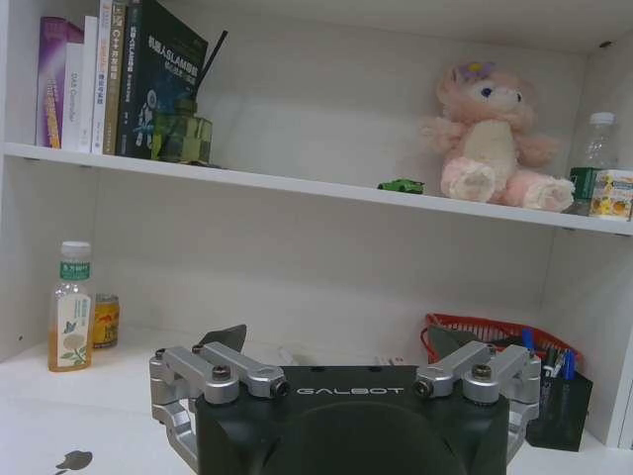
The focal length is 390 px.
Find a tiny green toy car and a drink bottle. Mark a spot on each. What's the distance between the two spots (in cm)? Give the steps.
Tiny green toy car: pixel (402, 186), depth: about 61.7 cm
Drink bottle: pixel (72, 304), depth: about 60.5 cm
Offset across the image: about 54.9 cm
Depth offset = 61.7 - 60.5 = 1.2 cm
Straight-line distance = sqrt(offset across the image^2 + depth offset^2) = sqrt(54.9^2 + 1.2^2) = 54.9 cm
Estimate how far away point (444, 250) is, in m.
0.82
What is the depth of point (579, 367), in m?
0.68
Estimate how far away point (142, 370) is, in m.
0.66
